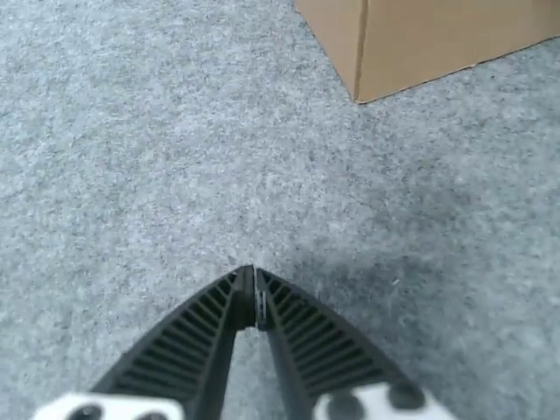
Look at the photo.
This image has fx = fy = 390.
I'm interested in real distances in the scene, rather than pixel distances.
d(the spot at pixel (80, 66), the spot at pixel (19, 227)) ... 10.8 cm
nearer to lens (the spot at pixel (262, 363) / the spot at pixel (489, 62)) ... the spot at pixel (262, 363)
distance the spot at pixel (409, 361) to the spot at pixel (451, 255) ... 4.9 cm
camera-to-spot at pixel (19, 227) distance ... 19.6 cm
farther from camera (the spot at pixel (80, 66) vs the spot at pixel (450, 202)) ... the spot at pixel (80, 66)
